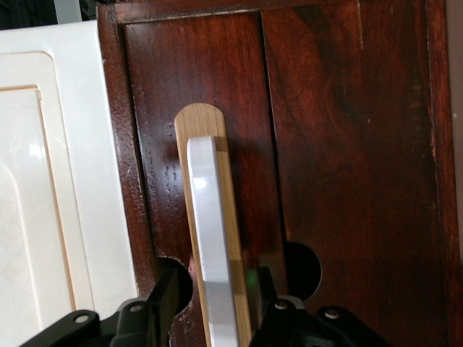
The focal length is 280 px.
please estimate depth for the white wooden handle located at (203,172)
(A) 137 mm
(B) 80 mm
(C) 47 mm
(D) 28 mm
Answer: (A) 137 mm
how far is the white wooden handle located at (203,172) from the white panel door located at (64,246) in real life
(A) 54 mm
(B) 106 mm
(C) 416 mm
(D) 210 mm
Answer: (B) 106 mm
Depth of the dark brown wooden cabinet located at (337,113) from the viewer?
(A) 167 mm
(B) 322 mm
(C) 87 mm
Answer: (A) 167 mm
